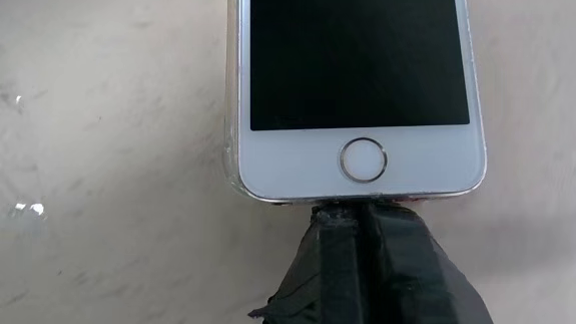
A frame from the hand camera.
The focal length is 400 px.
(1) For a two-finger grasp, how wide is the home button (centimeters)? Reply in plain English.
Solution: Probably around 1.0 centimetres.
(2) Tell me how far into the scene the home button sits, measured from the camera. Report lengths in centimeters. Reply in plain English.
Solution: Approximately 8.9 centimetres.
